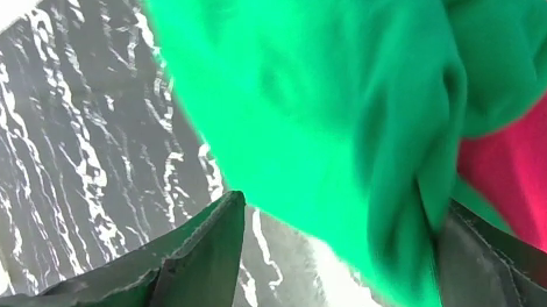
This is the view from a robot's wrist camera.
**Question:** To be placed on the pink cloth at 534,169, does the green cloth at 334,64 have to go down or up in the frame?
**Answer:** Down.

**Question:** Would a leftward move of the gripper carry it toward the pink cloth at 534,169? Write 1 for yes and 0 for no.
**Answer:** 0

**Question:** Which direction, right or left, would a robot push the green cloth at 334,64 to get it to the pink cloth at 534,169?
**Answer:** Right.

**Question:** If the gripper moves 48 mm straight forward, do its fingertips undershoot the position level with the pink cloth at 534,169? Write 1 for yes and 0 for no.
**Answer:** 0

